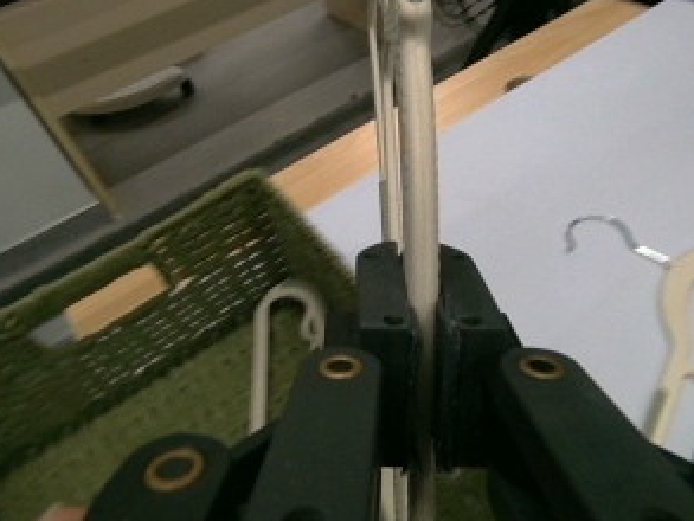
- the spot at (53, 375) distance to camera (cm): 34.4
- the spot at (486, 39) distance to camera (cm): 155.7
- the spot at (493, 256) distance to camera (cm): 41.9
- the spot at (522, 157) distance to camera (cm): 49.1
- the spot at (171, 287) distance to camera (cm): 35.9
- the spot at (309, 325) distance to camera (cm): 39.2
